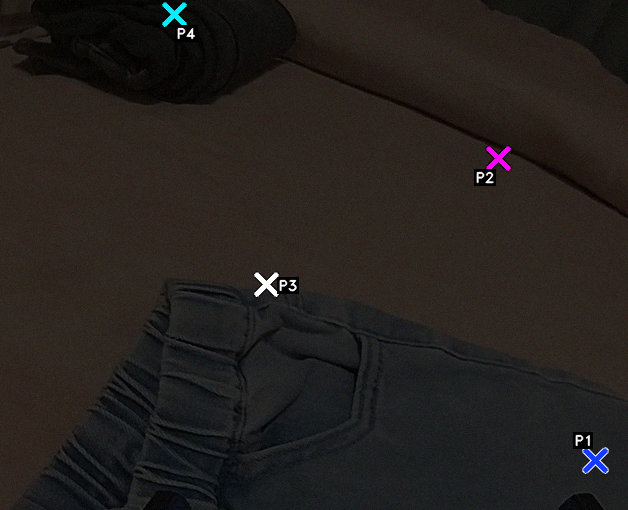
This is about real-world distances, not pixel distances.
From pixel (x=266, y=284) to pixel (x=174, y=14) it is 276 mm.
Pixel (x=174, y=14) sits 387 mm from the camera.
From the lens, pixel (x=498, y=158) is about 527 mm away.
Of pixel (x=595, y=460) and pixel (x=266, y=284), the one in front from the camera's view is pixel (x=595, y=460).
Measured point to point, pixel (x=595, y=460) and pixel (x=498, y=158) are 395 mm apart.
